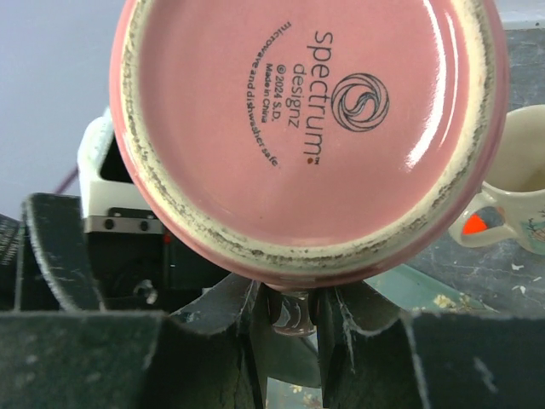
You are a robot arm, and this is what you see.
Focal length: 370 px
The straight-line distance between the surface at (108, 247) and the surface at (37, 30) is 518 millimetres.
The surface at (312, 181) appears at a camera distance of 75 millimetres.
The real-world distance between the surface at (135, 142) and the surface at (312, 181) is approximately 36 millimetres.
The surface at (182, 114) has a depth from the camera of 76 millimetres.
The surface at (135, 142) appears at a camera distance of 75 millimetres.
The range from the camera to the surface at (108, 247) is 209 millimetres.
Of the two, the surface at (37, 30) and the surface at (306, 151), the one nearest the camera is the surface at (306, 151).
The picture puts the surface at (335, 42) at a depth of 72 millimetres.
